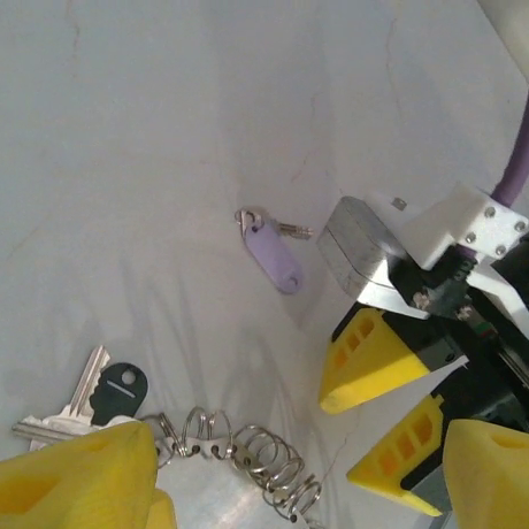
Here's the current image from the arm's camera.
In the camera's view, shifting the gripper which way, right or left, would narrow the sideways gap to the silver key at x=86, y=382?
Left.

If the silver key at x=86, y=382 were pushed to the left in the image, would it end up nearer the photo's centre?
No.

